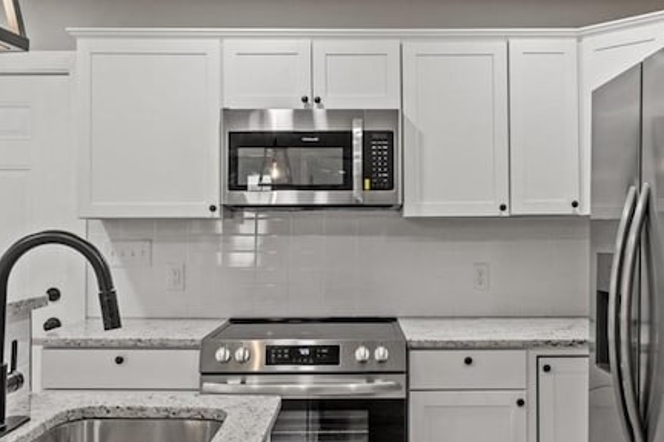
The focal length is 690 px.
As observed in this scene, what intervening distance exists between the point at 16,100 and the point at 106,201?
0.82m

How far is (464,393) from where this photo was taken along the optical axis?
2.72 m

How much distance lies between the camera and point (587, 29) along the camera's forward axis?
10.0ft

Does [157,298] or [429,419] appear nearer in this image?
[429,419]

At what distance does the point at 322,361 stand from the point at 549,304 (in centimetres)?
131

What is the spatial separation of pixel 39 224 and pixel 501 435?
2.41 m

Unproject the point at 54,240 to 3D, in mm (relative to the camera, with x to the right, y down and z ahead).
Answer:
(-503, 36, 1292)

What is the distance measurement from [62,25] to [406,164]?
73.2 inches

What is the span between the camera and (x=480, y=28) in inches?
134

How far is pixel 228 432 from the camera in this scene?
4.48 ft

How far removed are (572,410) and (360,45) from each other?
71.1 inches

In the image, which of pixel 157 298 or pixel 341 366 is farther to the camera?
pixel 157 298

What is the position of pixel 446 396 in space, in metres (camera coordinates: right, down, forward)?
(0.46, 0.70, 2.72)

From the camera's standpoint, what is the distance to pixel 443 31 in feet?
10.2

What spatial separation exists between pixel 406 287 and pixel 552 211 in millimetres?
804

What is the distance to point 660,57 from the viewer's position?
4.92 ft

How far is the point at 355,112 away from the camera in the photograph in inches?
119

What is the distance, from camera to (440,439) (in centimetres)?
273

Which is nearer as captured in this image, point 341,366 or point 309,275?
point 341,366

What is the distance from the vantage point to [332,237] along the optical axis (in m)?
3.44

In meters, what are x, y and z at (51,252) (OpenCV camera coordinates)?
(-1.39, 0.16, 3.52)
